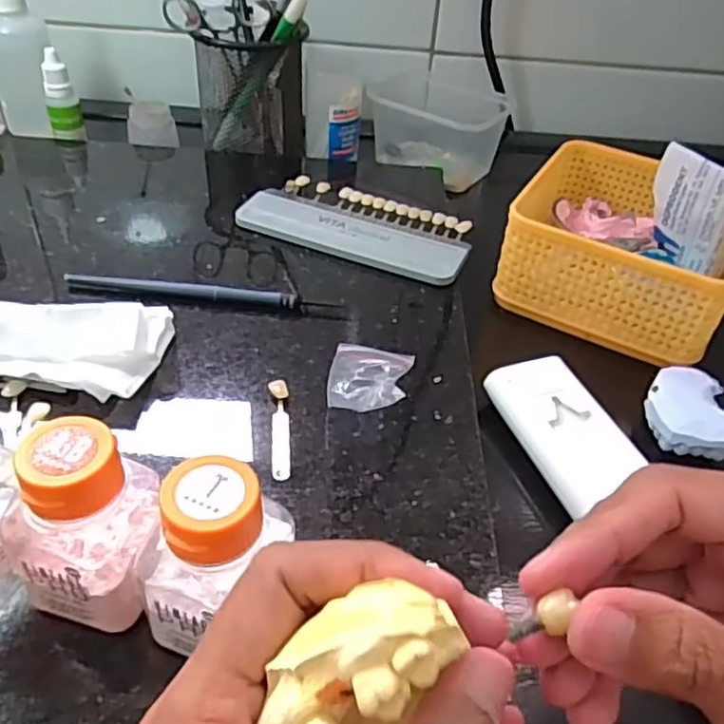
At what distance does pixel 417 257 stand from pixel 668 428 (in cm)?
17.1

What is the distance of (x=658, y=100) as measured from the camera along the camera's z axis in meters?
0.65

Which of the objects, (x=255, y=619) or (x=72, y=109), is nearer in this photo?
(x=255, y=619)

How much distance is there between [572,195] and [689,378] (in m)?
0.19

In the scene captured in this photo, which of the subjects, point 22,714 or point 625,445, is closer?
point 22,714

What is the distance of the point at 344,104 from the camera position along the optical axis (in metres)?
0.52

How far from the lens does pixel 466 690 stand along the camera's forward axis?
5.93 inches

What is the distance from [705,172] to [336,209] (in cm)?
22.7

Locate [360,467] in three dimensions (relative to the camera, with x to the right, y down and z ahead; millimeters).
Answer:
(-1, 47, 299)

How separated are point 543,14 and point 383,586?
0.59 meters

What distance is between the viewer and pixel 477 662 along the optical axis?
15.4 centimetres

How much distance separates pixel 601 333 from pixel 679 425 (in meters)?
0.09

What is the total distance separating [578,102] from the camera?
67.2 cm

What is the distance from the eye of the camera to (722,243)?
41.1cm

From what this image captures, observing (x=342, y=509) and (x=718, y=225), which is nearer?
(x=342, y=509)

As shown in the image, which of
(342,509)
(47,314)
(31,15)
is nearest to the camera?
(342,509)

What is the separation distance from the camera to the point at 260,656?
0.15 meters

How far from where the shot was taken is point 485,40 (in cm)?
57.6

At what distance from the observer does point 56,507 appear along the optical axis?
19.8cm

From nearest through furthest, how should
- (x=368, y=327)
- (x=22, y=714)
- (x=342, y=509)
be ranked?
1. (x=22, y=714)
2. (x=342, y=509)
3. (x=368, y=327)

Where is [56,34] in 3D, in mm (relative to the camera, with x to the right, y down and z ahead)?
(-261, -280, 579)

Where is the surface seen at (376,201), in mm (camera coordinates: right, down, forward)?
(10, -108, 457)

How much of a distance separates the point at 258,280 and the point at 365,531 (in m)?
0.35
